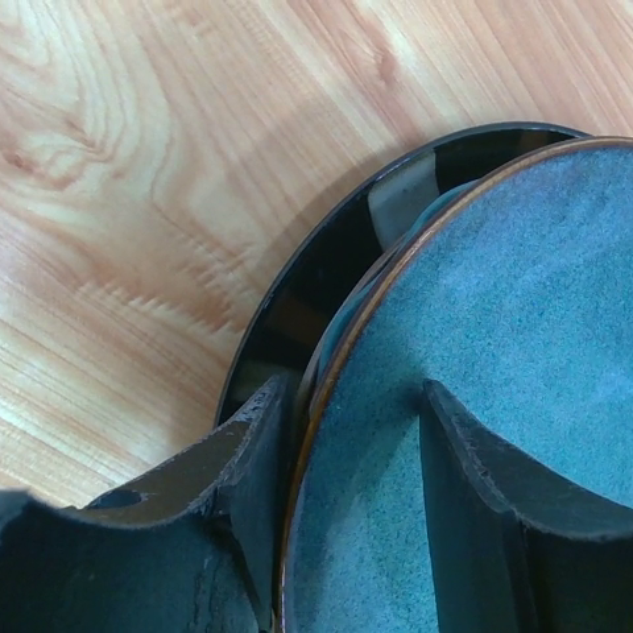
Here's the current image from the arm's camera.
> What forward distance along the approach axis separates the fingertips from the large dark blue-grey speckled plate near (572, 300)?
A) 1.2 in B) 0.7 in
A)
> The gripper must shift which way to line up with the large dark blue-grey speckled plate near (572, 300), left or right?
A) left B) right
B)
